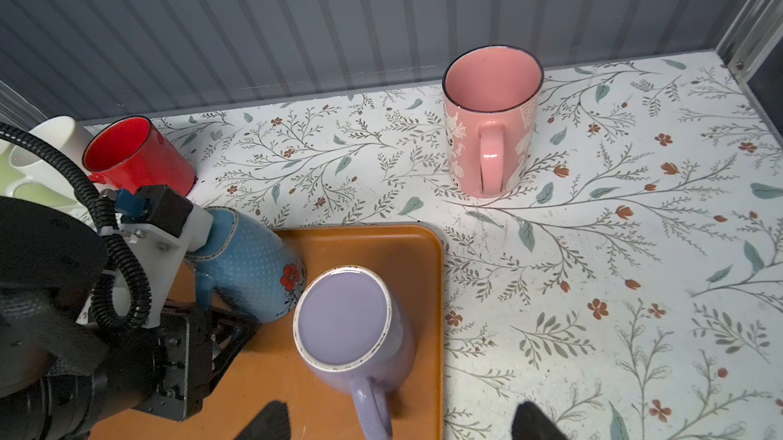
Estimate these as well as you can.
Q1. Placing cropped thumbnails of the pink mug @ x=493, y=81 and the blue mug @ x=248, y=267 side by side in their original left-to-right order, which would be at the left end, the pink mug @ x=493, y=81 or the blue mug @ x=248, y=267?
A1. the blue mug

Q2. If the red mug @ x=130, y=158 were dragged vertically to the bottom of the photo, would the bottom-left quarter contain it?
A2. yes

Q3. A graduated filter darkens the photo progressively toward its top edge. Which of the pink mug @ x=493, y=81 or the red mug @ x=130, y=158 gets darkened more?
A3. the pink mug

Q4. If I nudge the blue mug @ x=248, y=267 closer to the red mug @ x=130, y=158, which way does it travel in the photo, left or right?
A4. left

